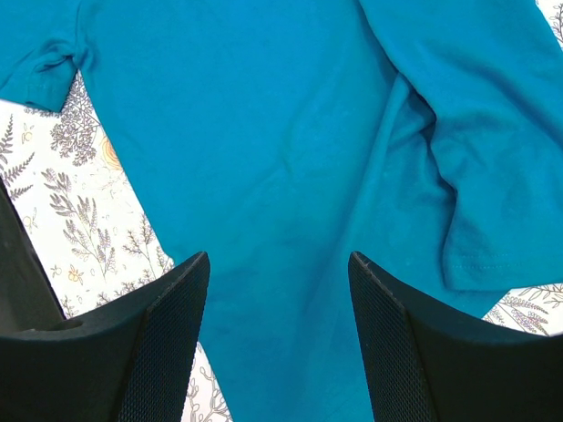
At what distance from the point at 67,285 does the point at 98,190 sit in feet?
0.260

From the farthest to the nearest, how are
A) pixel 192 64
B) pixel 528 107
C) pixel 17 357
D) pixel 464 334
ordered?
pixel 192 64 > pixel 528 107 > pixel 464 334 > pixel 17 357

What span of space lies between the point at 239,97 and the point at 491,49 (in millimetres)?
176

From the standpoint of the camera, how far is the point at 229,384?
250 millimetres

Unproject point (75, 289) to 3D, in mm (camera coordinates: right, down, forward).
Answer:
(-162, 62, 278)

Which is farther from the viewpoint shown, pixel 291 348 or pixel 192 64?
pixel 192 64

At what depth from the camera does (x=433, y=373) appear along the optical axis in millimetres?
66

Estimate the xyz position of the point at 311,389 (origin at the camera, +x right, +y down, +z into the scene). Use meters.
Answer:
(0.020, 0.121, 0.239)

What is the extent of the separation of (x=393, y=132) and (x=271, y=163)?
0.087 meters

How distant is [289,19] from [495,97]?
0.520ft

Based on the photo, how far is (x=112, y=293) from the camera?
273 mm

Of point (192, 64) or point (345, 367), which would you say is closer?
point (345, 367)

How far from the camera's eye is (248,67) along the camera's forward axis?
10.89 inches

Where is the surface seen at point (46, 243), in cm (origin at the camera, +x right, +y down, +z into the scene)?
(-19.0, 2.7, 28.7)

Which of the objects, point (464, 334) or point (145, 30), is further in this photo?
point (145, 30)

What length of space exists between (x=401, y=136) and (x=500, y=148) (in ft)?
0.212

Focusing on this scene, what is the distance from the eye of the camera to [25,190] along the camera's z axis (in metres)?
0.296

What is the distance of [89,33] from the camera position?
30.0cm

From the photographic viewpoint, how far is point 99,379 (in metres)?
0.061

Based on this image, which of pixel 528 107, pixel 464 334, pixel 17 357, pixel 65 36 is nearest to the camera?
pixel 17 357

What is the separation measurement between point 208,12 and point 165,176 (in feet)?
0.451

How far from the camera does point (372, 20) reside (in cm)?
24.7

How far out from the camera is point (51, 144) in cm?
29.8
